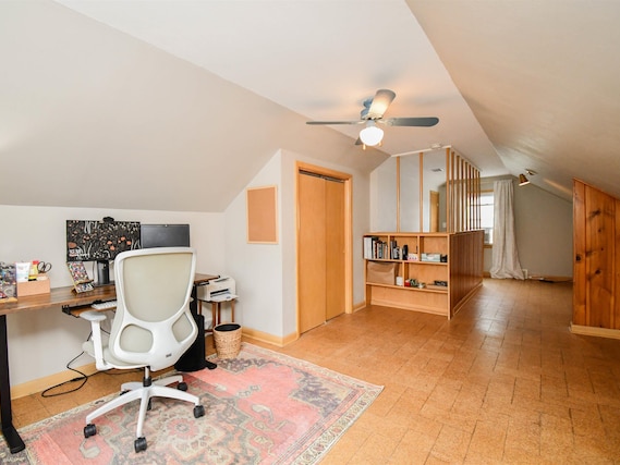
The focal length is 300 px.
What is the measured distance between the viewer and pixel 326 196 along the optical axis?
4137 millimetres

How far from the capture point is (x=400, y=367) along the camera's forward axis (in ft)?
9.24

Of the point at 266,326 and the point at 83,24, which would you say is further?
the point at 266,326

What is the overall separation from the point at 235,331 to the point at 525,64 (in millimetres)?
2983

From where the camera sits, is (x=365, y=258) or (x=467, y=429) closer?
(x=467, y=429)

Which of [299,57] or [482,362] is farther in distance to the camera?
[482,362]

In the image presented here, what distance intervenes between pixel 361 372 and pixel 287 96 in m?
2.51

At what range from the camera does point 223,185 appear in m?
3.46

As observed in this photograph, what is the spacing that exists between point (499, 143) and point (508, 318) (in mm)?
2389

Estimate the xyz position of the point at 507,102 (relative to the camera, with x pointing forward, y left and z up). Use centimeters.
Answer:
(220, -141, 93)

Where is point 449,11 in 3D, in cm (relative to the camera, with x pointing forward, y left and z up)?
(138, -63, 100)

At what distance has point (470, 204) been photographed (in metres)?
6.08

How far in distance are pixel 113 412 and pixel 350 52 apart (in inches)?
116

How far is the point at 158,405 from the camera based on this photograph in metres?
2.24

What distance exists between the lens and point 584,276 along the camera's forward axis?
12.0ft

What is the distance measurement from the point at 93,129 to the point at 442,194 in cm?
799

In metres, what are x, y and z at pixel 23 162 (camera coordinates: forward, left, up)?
(2.11, 2.01, 0.49)

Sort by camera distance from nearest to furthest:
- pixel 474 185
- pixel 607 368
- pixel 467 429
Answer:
pixel 467 429 → pixel 607 368 → pixel 474 185

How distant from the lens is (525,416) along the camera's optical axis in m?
2.08

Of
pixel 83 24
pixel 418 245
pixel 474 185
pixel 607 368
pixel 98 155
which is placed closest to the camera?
pixel 83 24

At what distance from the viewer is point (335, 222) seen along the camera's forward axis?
170 inches

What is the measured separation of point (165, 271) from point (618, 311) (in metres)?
4.74

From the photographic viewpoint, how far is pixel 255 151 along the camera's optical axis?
319 cm
